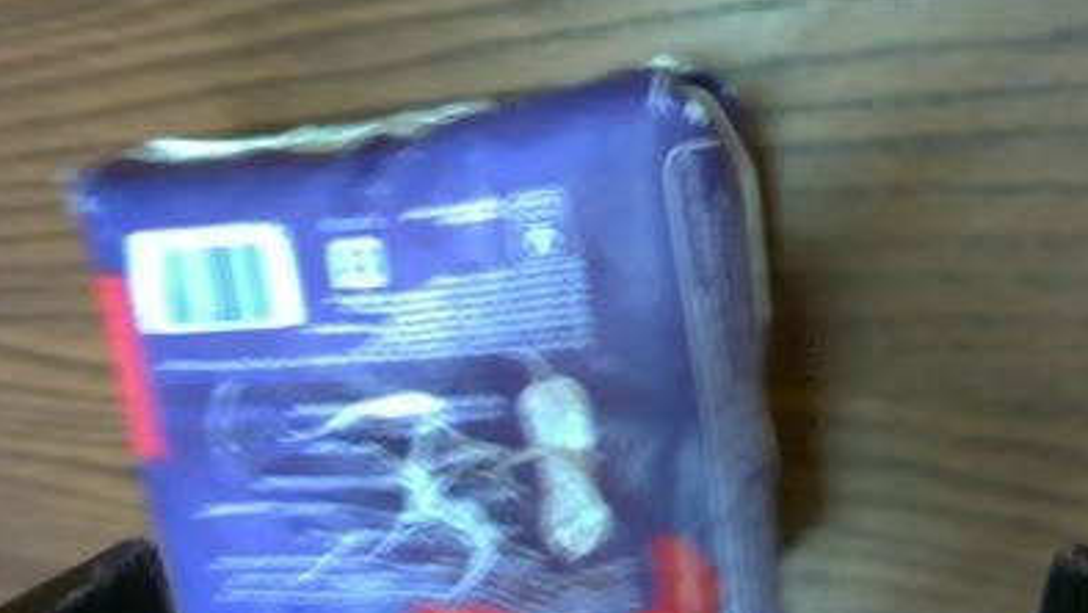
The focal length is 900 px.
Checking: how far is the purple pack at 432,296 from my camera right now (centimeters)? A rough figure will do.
15 cm
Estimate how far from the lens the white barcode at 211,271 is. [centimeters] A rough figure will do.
16 cm
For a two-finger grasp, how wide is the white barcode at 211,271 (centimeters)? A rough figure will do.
2 cm
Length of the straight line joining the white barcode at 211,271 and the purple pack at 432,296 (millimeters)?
43 mm
